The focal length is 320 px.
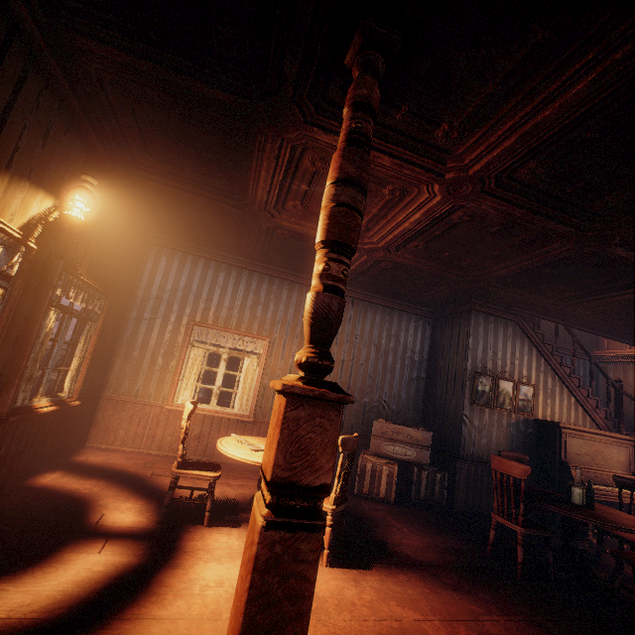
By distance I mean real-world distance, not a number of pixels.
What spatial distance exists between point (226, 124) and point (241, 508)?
4.21 meters

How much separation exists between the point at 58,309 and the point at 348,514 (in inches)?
180

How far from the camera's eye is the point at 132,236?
17.4 feet

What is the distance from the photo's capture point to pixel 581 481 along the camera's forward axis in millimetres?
4156

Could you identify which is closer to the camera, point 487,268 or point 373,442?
point 487,268

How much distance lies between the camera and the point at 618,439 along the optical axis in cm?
635

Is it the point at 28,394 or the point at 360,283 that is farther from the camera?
the point at 360,283

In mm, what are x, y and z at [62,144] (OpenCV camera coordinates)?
(-2445, -1657, 3039)

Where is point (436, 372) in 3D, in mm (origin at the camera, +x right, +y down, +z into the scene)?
(2662, 1236, 7129)

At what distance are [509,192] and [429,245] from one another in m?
1.43

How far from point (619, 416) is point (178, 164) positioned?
32.4ft

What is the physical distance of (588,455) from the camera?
19.7ft

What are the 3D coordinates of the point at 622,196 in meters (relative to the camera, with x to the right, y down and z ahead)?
(2.94, -1.16, 3.06)

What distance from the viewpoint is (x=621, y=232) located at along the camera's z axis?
3.58 metres

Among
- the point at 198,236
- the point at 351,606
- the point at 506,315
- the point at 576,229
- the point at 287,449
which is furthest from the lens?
the point at 506,315

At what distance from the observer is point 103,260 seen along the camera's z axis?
4.48m

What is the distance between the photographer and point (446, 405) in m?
6.55

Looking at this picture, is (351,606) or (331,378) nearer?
(351,606)

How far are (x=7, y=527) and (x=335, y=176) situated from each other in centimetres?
396

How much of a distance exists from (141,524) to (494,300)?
6.59 m

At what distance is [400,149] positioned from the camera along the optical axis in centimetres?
299

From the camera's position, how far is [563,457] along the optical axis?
5836mm

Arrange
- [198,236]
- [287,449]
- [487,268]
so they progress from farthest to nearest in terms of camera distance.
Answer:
[198,236], [487,268], [287,449]
